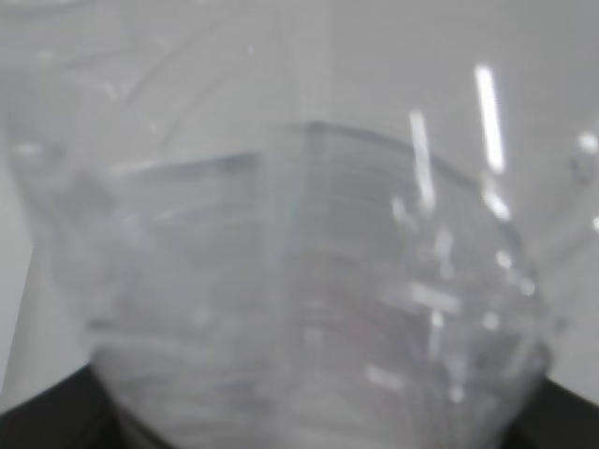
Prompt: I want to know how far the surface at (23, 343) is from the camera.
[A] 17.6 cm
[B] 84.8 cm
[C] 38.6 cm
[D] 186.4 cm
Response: [C]

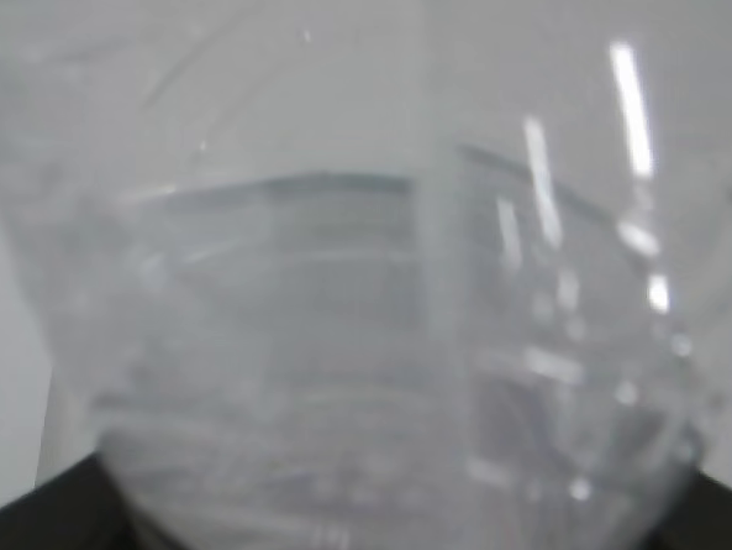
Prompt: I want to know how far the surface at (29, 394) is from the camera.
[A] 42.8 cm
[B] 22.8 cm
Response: [A]

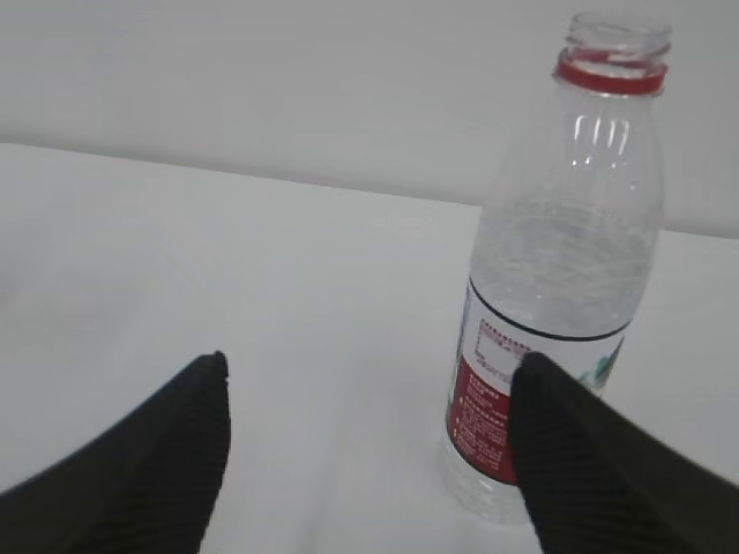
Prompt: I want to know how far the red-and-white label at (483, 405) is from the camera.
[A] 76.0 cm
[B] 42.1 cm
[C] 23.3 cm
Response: [C]

